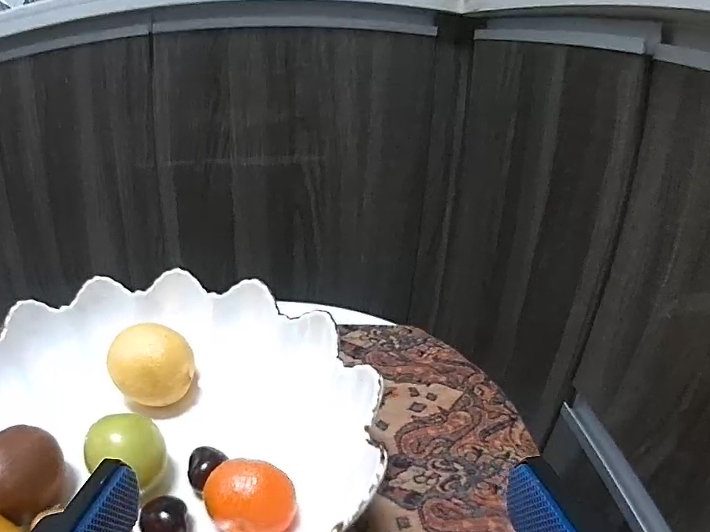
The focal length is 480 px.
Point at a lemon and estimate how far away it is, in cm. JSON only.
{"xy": [147, 360], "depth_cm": 28.6}
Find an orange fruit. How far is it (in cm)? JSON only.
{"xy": [251, 501], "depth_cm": 21.4}
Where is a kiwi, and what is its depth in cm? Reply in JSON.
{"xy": [16, 465], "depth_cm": 20.5}
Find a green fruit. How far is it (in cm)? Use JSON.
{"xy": [125, 437], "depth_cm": 23.3}
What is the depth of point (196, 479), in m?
0.242
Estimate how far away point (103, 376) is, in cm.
32.4
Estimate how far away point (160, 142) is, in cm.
62.4
